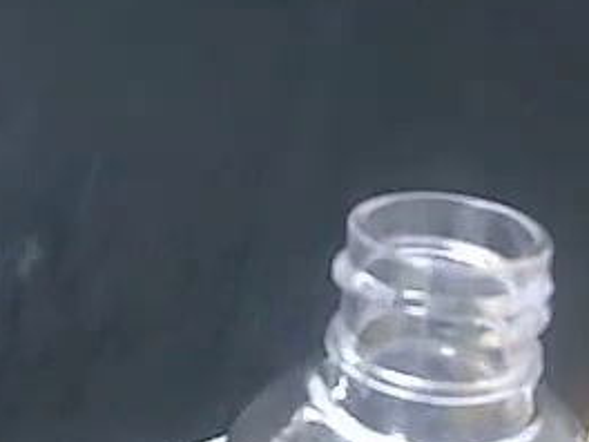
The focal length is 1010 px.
Q: Estimate the distance from the camera to the spot at (121, 275). Use a full sentence.
A: From where the picture was taken, the spot at (121, 275) is about 33.4 centimeters away.
Q: what is distance of the spot at (206, 224) to the camera
Use a full sentence.
A: The camera is separated from the spot at (206, 224) by 34.3 centimeters.
Q: Estimate the true distance between the spot at (121, 275) and the spot at (159, 47). Use a full sentence.
A: From the spot at (121, 275) to the spot at (159, 47) it is 9.4 centimeters.
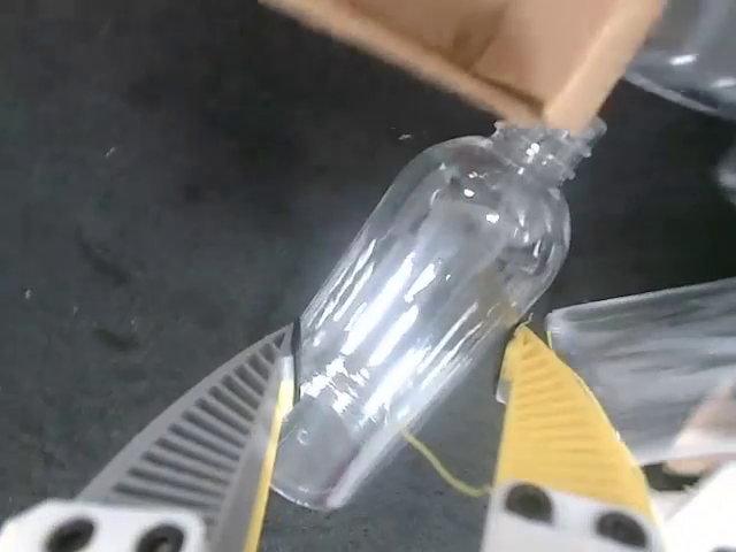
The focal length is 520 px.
Q: Estimate the distance from the camera to the spot at (156, 439). Use a full sentence.
A: From where the picture was taken, the spot at (156, 439) is about 9.1 centimeters away.
Q: what is distance of the spot at (173, 536) to the camera
Use a full sentence.
A: The camera is separated from the spot at (173, 536) by 7.1 centimeters.
Q: Estimate the true distance between the spot at (298, 113) and the spot at (82, 154). Use a full sentence.
A: From the spot at (298, 113) to the spot at (82, 154) it is 5.9 centimeters.
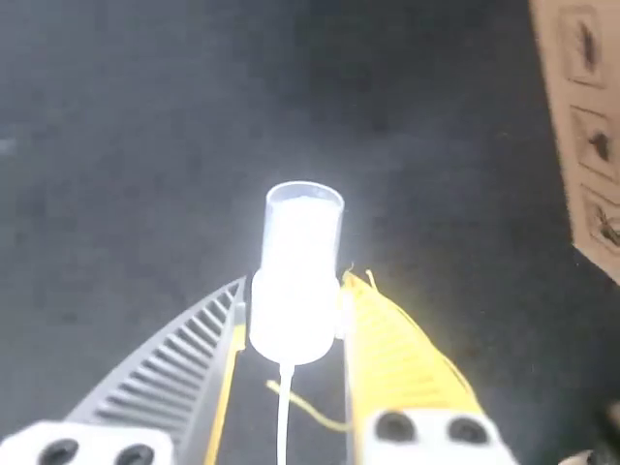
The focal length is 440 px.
Q: Estimate the distance from the camera to the box wall near (581, 146). Use a full sentence.
A: From where the picture was taken, the box wall near (581, 146) is about 15.7 centimeters away.
Q: what is distance of the spot at (143, 250) to the camera
Use a full sentence.
A: The camera is separated from the spot at (143, 250) by 18.9 centimeters.
Q: Estimate the true distance between the box wall near (581, 146) and the spot at (294, 50). Use a full sentence.
A: From the box wall near (581, 146) to the spot at (294, 50) it is 10.8 centimeters.
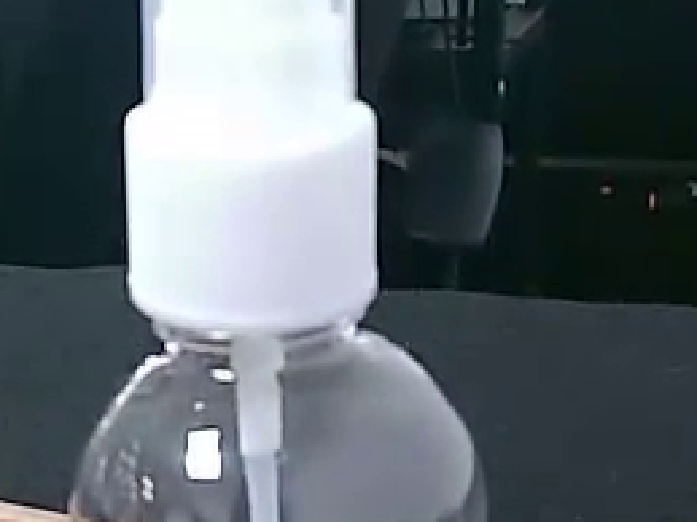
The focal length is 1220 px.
Q: Estimate the distance from the camera to the spot at (612, 235). Use a full sentence.
A: From where the picture was taken, the spot at (612, 235) is about 160.8 centimeters away.
Q: what is distance of the spot at (219, 138) to the camera
Use a full sentence.
A: The camera is separated from the spot at (219, 138) by 10.9 centimeters.
Q: Estimate the true distance between the spot at (195, 41) and the spot at (612, 235). Use a full sentence.
A: From the spot at (195, 41) to the spot at (612, 235) it is 154.0 centimeters.
